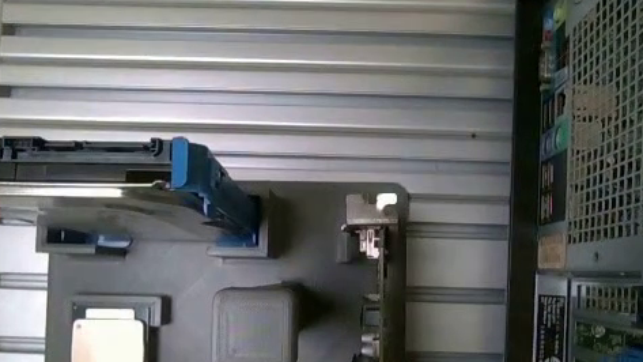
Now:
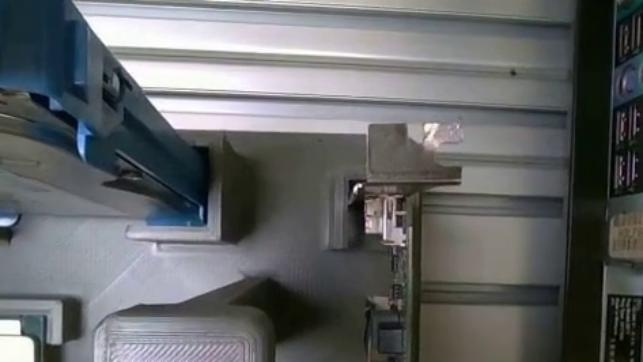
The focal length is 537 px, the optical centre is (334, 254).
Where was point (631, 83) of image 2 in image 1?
[549, 146]
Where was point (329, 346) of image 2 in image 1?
[341, 330]
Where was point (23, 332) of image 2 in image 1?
[136, 317]
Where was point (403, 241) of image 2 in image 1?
[378, 256]
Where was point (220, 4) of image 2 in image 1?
[266, 93]
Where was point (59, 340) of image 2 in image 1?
[158, 324]
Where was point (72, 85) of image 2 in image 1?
[209, 186]
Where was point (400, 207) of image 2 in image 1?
[377, 235]
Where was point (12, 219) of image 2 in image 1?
[127, 242]
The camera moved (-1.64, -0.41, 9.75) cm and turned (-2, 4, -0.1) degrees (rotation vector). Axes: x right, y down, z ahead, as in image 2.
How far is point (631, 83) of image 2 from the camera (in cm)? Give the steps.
In image 1: (549, 146)
Lens distortion: small
With the camera's turn undone = (549, 146) rotated by (2, -4, 0.1) degrees = (508, 130)
Shift in x = 508 - 631 = -123 px
Pixels from centre = 508 - 334 = 174 px
Depth = (focal length · move right - pixels from centre · move ahead) / shift = (537 · (-1.64) - 174 · 9.75) / (-123) = (-880.68 - 1696.5) / (-123) = -2577.18 / (-123) = 21.0 cm
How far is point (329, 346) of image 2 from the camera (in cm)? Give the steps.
In image 1: (341, 330)
Lens distortion: small
With the camera's turn undone = (341, 330) rotated by (2, -4, 0.1) degrees = (303, 311)
Shift in y = 311 - 346 = -35 px
Pixels from centre = 311 - 254 = 57 px
Depth = (focal length · move down - pixels from centre · move ahead) / shift = (537 · (-0.41) - 57 · 9.75) / (-35) = (-220.17 - 555.75) / (-35) = -775.92 / (-35) = 22.2 cm
